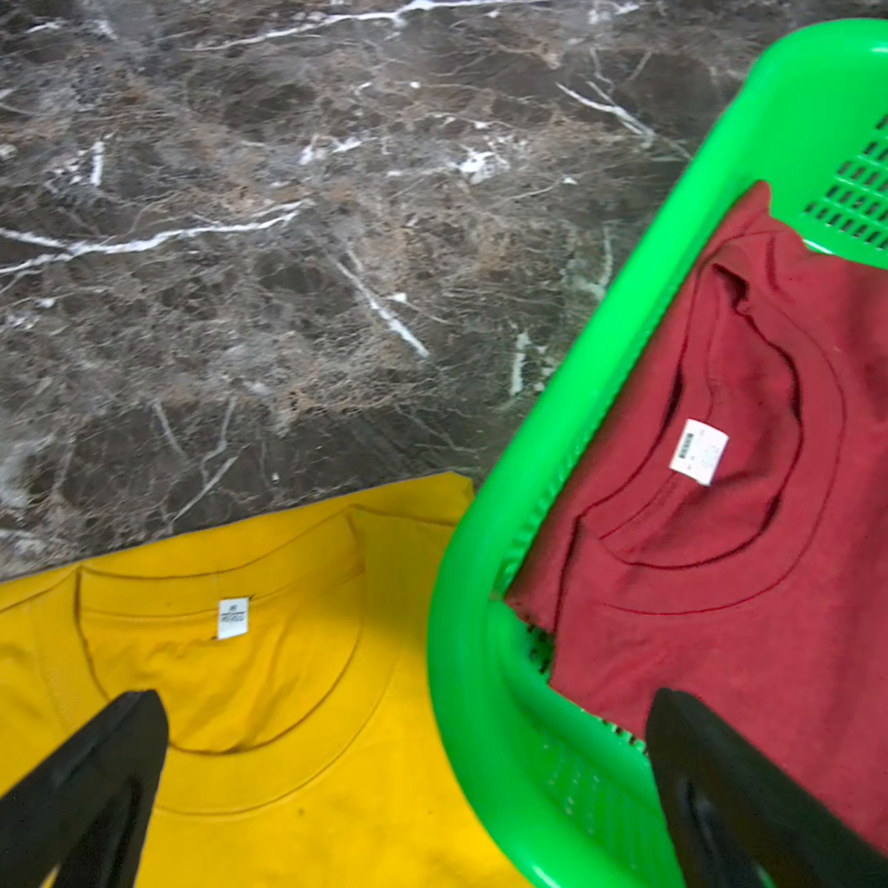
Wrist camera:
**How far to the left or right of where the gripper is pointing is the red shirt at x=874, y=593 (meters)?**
right 0.200

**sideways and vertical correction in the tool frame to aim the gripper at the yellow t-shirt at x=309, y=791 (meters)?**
left 0.041, then down 0.135

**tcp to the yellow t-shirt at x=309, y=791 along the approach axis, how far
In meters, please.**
0.062

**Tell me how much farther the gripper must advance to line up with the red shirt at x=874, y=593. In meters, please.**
0.098

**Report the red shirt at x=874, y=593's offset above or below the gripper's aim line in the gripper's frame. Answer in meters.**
down 0.066

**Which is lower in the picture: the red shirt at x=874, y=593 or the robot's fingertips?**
the robot's fingertips

